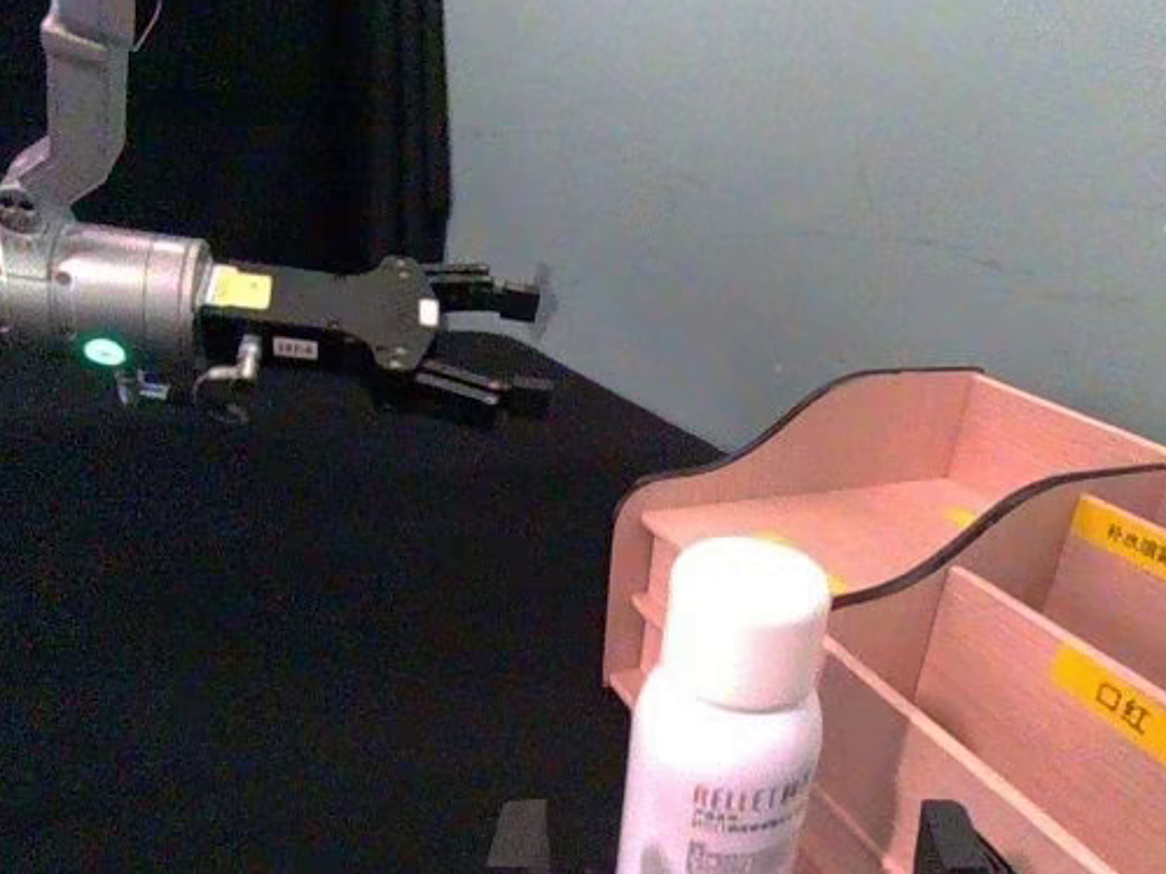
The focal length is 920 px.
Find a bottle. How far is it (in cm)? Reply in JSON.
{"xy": [709, 821], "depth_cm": 20.2}
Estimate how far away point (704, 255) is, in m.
0.689
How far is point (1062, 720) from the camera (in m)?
0.277
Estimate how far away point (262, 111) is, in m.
0.881
